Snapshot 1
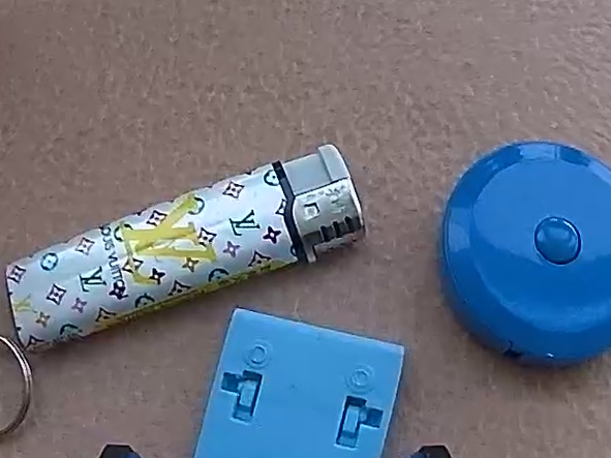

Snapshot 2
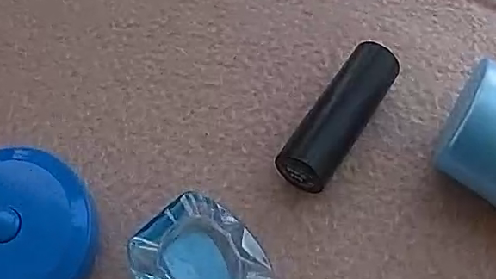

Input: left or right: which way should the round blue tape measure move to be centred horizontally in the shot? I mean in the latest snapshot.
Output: right
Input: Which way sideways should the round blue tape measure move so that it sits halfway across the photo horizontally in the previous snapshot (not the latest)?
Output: left
